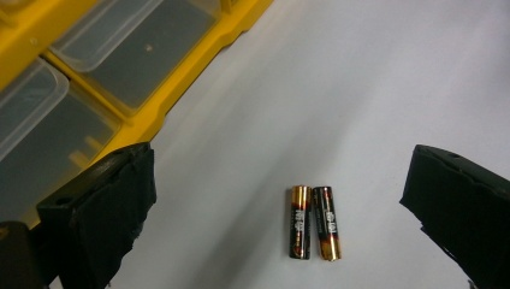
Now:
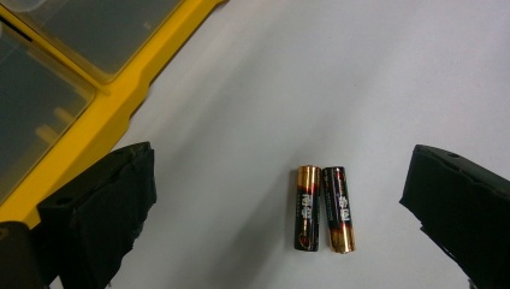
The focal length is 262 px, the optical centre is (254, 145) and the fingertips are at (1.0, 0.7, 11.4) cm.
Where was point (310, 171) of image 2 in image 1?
[302, 190]
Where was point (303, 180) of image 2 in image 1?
[296, 197]
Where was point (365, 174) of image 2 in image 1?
[350, 191]
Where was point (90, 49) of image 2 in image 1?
[120, 89]
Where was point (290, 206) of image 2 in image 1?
[285, 220]
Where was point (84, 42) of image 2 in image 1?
[117, 85]
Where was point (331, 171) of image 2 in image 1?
[320, 190]
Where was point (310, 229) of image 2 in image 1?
[303, 240]
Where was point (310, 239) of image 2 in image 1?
[303, 248]
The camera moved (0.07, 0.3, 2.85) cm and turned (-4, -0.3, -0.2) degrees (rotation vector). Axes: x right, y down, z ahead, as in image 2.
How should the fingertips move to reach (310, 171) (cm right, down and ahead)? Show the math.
Match in image 1: (302, 190)
Lens distortion: small
With the camera's turn undone = (302, 190) rotated by (4, 0.3, 0.2) degrees = (303, 172)
Disparity in x = 303 - 310 = -7 px, too small to triangulate
Estimated depth ~ 15.7 cm
Right of the camera = (x - centre x) * depth / focal length = (310 - 254) * 15.7 / 262 = 3.4 cm
Down from the camera = (y - centre y) * depth / focal length = (171 - 145) * 15.7 / 262 = 1.6 cm
Offset = (right, down, depth) - fingertips = (3.4, 1.6, 15.7) - (1.0, 0.7, 11.4) = (2.4, 0.9, 4.3) cm
Is that point where the fingertips would close? no
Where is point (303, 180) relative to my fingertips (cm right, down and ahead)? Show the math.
Match in image 1: (296, 197)
Lens distortion: small
With the camera's turn undone = (296, 197) rotated by (4, 0.3, 0.2) degrees = (297, 178)
Disparity in x = 297 - 303 = -6 px, too small to triangulate
Estimated depth ~ 15.7 cm
Right of the camera = (x - centre x) * depth / focal length = (303 - 254) * 15.7 / 262 = 2.9 cm
Down from the camera = (y - centre y) * depth / focal length = (180 - 145) * 15.7 / 262 = 2.1 cm
Offset = (right, down, depth) - fingertips = (2.9, 2.1, 15.7) - (1.0, 0.7, 11.4) = (1.9, 1.4, 4.3) cm
Is that point where the fingertips would close? no
